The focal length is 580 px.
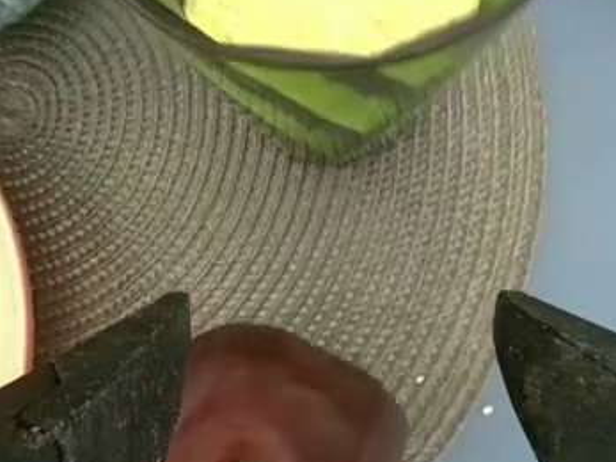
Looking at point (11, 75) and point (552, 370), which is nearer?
point (552, 370)

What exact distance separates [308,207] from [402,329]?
1.95 inches

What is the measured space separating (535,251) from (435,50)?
121mm

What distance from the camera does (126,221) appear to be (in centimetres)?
19.2

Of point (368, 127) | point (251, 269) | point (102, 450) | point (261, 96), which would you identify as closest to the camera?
point (102, 450)

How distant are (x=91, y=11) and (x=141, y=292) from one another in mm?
104

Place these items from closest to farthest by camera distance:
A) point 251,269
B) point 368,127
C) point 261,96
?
point 261,96, point 368,127, point 251,269

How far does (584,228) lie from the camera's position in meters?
0.188

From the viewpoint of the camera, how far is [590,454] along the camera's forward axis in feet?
0.263

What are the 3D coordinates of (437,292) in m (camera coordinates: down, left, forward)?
(0.019, -0.041, 0.185)

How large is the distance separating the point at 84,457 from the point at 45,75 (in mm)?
173

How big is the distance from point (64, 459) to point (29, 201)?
15.6 cm

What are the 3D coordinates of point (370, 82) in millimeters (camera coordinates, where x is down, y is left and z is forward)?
(-24, -10, 92)

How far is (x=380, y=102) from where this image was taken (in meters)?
0.106

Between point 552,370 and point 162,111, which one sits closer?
point 552,370

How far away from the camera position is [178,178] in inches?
7.62

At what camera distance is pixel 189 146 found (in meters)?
0.195

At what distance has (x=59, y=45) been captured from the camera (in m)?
0.200

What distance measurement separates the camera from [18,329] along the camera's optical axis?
0.521 feet

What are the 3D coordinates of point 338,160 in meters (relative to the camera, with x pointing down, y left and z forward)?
(-0.023, -0.009, 0.184)

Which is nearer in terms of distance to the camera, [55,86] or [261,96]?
[261,96]

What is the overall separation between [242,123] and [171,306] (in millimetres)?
110

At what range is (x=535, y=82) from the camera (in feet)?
0.635
